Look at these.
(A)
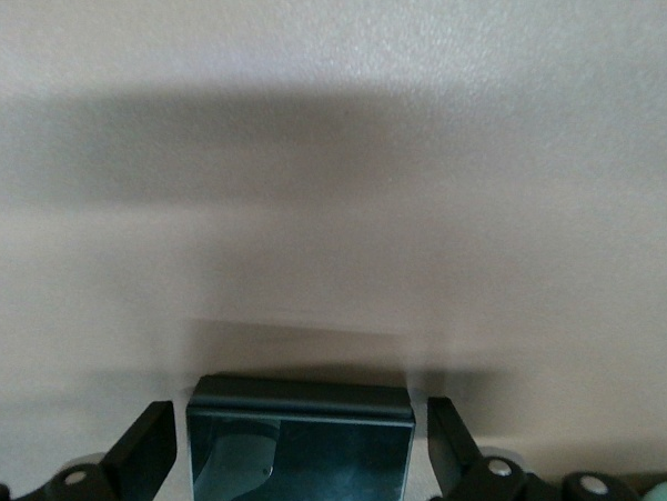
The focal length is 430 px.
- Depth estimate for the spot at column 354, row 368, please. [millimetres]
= 145
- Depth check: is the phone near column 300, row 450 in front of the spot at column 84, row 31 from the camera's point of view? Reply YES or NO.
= NO
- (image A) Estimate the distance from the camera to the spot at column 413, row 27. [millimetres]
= 112
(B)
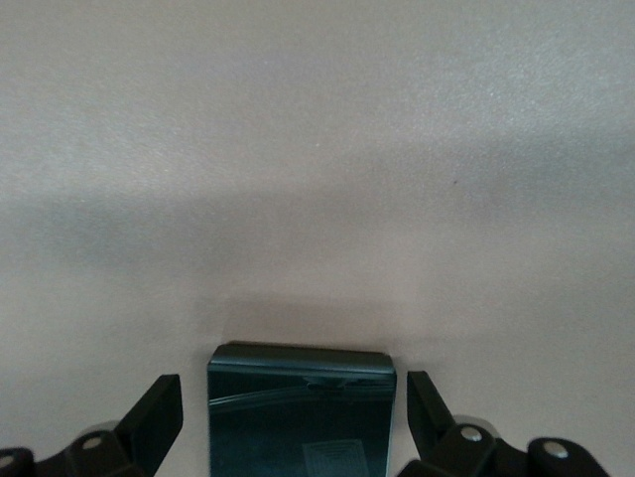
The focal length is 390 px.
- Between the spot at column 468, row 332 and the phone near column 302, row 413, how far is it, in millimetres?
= 73
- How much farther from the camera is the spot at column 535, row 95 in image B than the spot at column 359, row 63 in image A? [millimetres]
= 24
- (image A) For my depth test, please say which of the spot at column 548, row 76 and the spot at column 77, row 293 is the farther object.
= spot at column 77, row 293
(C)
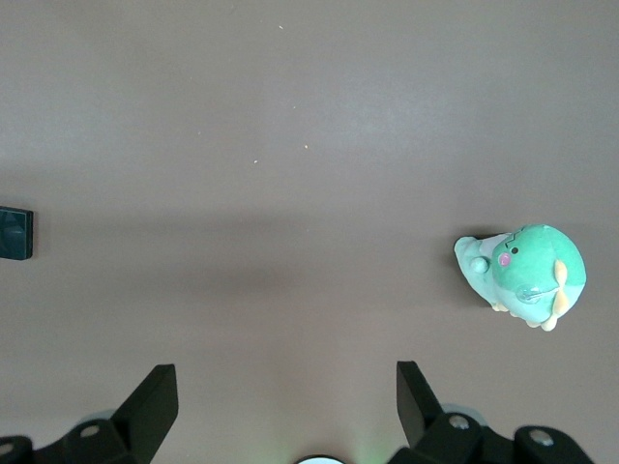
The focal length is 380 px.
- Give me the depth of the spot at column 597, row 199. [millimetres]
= 592
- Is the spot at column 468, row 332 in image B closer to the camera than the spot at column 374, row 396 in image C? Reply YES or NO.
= YES
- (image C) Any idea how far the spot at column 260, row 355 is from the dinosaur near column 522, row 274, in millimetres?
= 433
